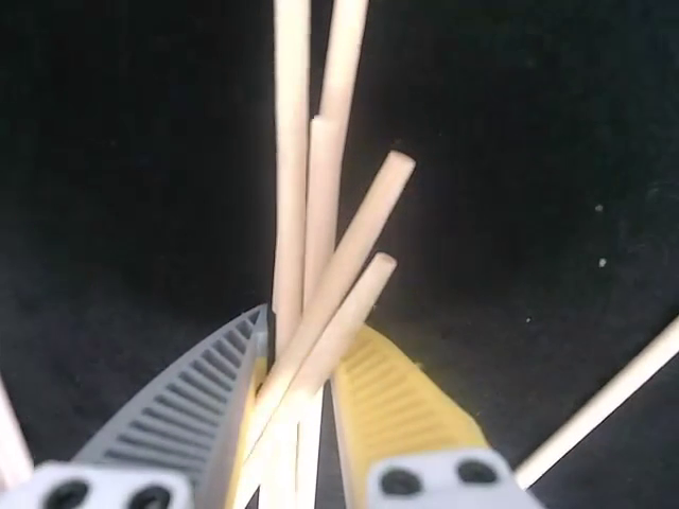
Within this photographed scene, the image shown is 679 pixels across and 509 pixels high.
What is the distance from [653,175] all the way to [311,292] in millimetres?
78

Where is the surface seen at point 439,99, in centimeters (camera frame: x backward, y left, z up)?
(-9.6, -2.2, 3.0)

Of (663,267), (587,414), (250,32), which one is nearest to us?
(250,32)

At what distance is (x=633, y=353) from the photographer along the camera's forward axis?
127mm

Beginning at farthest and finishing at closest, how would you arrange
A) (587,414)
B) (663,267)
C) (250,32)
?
(587,414) > (663,267) > (250,32)

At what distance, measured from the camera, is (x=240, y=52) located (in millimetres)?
91

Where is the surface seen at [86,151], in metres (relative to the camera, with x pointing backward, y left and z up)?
(-0.099, 0.049, 0.020)

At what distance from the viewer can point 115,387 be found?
0.13 m

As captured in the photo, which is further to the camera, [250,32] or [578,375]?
[578,375]

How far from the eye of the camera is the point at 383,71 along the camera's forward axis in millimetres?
93

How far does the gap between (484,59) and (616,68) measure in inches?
1.04

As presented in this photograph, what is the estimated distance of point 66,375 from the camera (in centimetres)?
12.3

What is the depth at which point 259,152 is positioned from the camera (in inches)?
3.93

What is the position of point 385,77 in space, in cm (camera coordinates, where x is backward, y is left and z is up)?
(-9.4, -1.1, 3.3)

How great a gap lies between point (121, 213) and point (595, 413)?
13.5 cm

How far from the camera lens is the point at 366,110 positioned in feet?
0.32

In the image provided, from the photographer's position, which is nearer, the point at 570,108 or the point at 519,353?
the point at 570,108

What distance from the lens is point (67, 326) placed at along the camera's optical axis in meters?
0.12

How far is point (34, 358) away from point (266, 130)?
83 millimetres

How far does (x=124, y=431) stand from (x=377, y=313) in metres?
0.06

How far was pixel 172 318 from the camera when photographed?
117mm

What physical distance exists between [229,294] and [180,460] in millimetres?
42

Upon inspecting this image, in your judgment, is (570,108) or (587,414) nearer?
(570,108)
